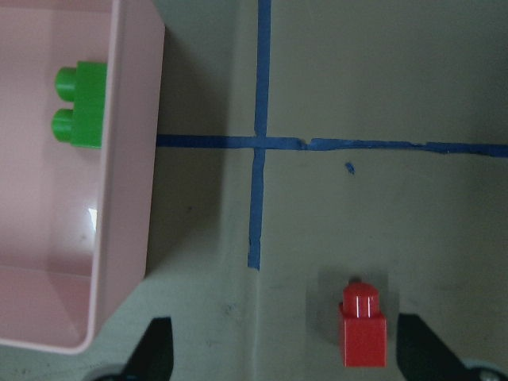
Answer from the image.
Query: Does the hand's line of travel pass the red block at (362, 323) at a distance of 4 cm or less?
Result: nope
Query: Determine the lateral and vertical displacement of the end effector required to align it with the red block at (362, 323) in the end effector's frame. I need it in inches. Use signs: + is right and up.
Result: 2.6, -2.0
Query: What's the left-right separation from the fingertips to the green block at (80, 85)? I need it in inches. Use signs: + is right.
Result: -5.6
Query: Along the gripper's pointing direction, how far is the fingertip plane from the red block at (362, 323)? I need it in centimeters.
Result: 10.6
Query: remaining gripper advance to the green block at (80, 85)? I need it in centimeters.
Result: 12.2
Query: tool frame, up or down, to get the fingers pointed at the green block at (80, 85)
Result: up
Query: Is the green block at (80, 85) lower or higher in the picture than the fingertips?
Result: higher
